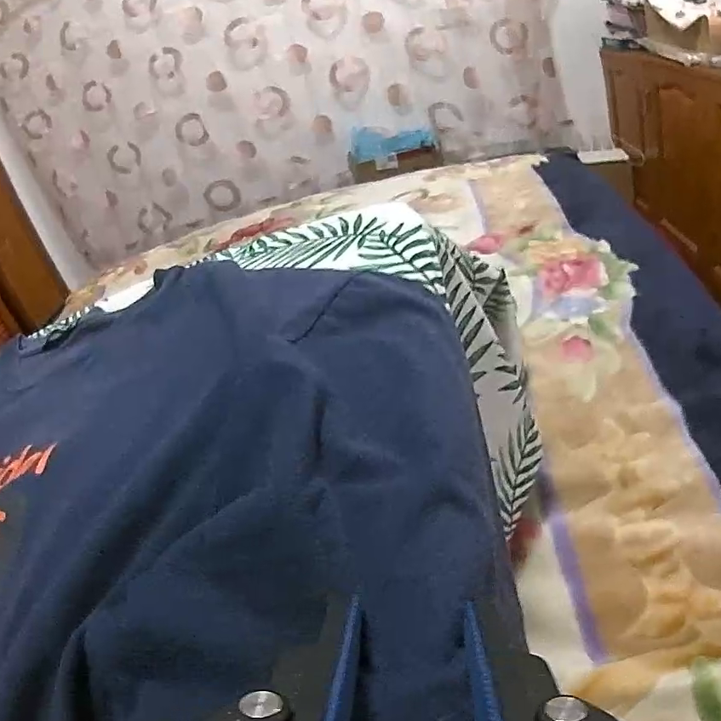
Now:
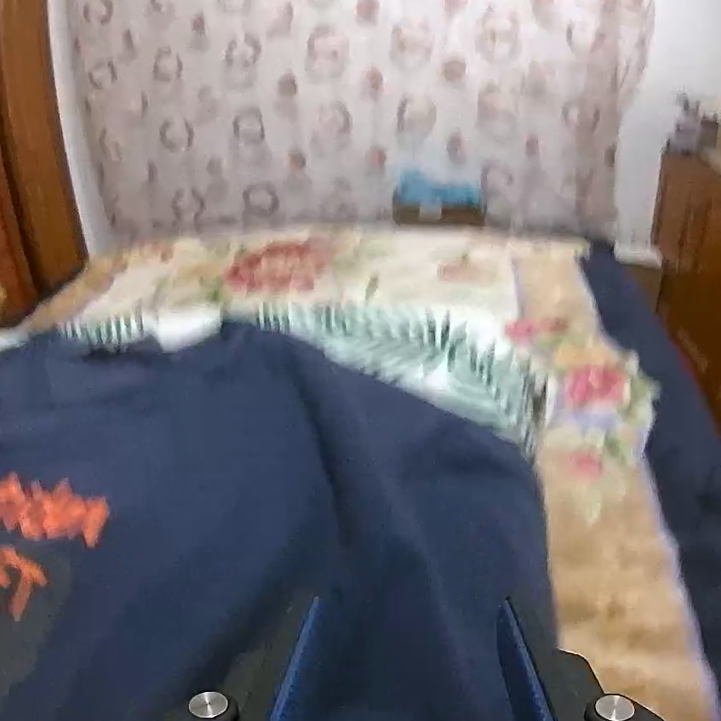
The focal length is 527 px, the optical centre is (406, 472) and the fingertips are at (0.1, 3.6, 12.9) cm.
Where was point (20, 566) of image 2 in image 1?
out of view
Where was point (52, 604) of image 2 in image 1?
[14, 536]
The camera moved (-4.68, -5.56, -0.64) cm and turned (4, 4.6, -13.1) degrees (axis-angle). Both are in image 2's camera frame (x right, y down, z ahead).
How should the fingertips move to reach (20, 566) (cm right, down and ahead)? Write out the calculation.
In image 1: out of view, so can't triangulate
Estimated depth ≈ 18.1 cm
Right of the camera ≈ -16.9 cm
Down from the camera ≈ 4.1 cm
From the fingertips = (right, down, depth) - fingertips = (-16.9, 4.1, 18.1) - (0.1, 3.6, 12.9) = (-17.0, 0.5, 5.2) cm
Between the fingers? no
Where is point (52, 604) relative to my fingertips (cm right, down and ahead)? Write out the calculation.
In image 1: (14, 536)
Lens distortion: too large to triangulate
Estimated depth ≈ 17.3 cm
Right of the camera ≈ -14.4 cm
Down from the camera ≈ 5.4 cm
From the fingertips = (right, down, depth) - fingertips = (-14.4, 5.4, 17.3) - (0.1, 3.6, 12.9) = (-14.5, 1.8, 4.4) cm
Between the fingers? no
